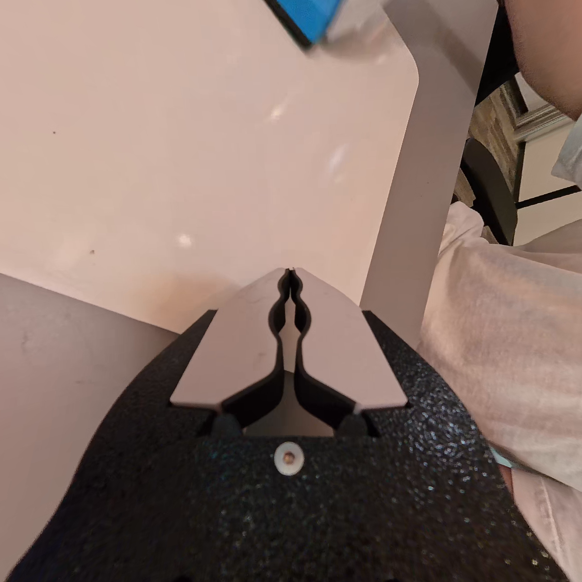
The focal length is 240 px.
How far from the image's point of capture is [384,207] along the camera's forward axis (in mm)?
207

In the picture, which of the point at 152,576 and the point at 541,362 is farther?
the point at 541,362

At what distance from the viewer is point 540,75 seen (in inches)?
12.07

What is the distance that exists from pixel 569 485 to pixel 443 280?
0.213m

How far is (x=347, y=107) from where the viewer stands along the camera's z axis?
19.0 cm

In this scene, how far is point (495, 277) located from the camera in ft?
0.975

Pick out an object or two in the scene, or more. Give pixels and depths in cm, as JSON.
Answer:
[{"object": "black chair", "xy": [491, 195], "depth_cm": 46.4}, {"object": "stone-patterned wall", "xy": [491, 126], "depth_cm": 246.0}]

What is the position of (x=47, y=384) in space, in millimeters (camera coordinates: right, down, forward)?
(-90, 35, 91)

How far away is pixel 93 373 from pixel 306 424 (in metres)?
0.115

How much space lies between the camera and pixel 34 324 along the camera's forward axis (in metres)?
0.090

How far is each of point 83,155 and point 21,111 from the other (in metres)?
0.021

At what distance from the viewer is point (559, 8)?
25.6 cm

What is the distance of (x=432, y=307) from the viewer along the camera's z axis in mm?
308

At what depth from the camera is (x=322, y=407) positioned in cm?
7.1

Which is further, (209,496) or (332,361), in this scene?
(332,361)

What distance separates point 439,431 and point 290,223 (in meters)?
0.128

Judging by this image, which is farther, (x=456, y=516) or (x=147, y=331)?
(x=147, y=331)

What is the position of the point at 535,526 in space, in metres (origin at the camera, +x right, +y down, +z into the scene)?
(0.195, 0.188, 0.195)
